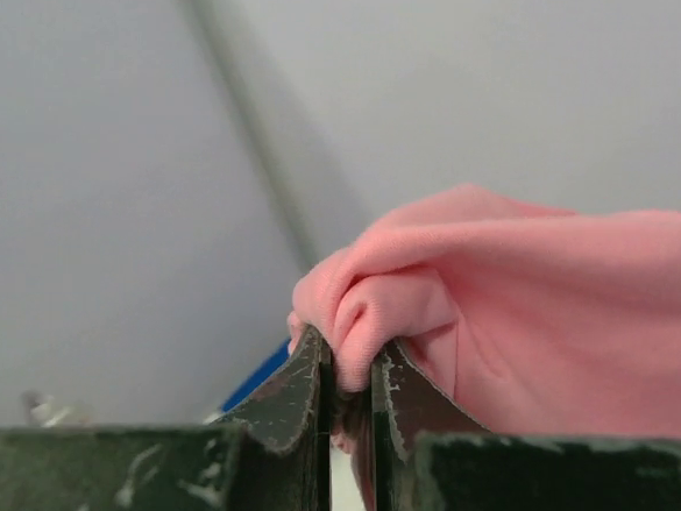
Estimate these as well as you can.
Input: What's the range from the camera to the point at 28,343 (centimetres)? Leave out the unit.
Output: 82.1
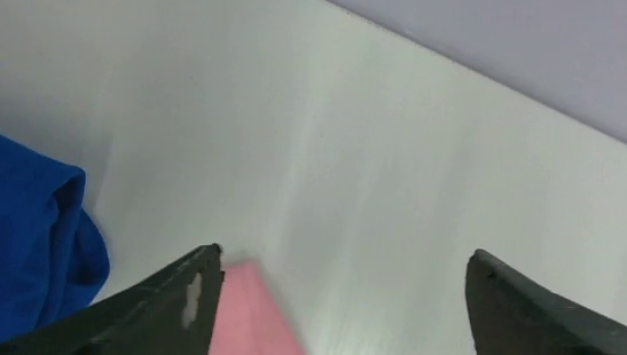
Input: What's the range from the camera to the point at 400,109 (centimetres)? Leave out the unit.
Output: 26.5
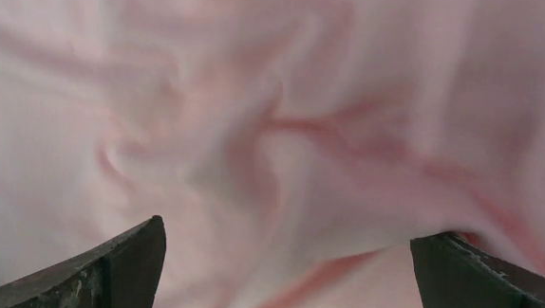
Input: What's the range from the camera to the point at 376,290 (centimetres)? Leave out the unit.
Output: 15.9
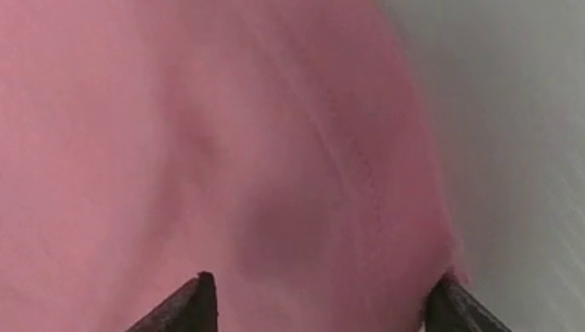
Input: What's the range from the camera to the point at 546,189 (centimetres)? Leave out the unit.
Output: 13.7
